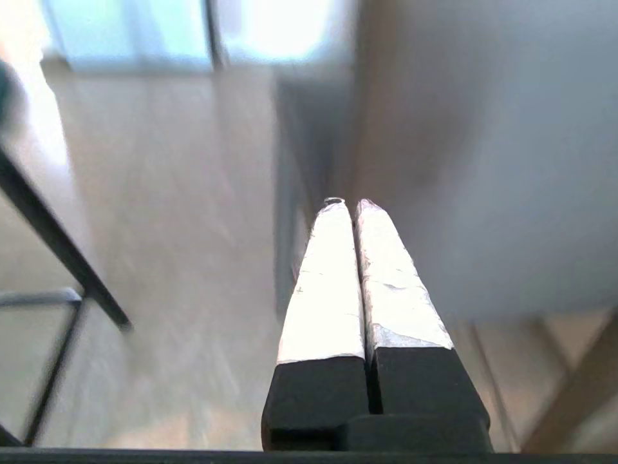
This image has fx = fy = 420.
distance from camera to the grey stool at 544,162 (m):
0.240
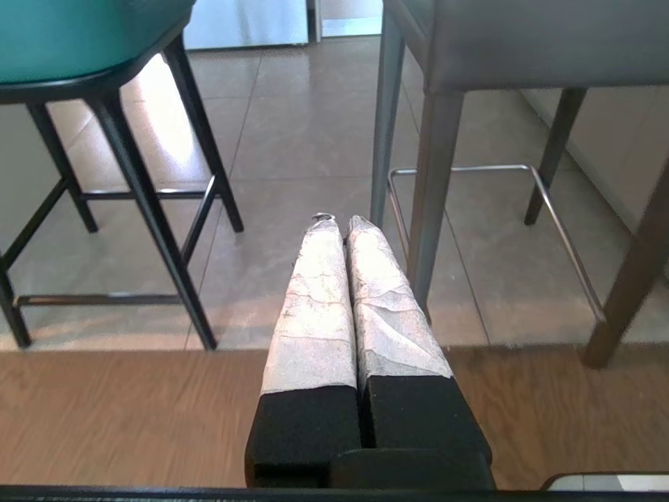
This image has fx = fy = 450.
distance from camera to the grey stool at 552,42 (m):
0.488
